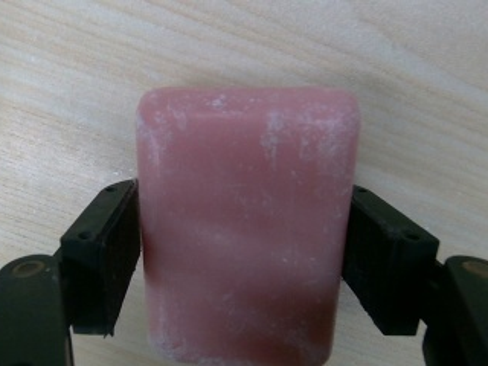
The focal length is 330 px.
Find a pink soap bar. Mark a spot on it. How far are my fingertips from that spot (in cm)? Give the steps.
Where the fingertips would meet: pixel (229, 208), depth ~ 11.2 cm
Pink soap bar: pixel (246, 150), depth ~ 7.0 cm
Forward = object depth - fingertip depth = 7.0 - 11.2 = -4.2 cm
Right of the fingertips ~ 0.0 cm
Down from the fingertips ~ -1.5 cm
Total distance = sqrt(forward**2 + right**2 + down**2) = sqrt((-4.2)**2 + 0.0**2 + (-1.5)**2) = 4.5 cm
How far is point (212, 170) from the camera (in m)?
0.07
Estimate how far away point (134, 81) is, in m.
0.10
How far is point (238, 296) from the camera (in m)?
0.08
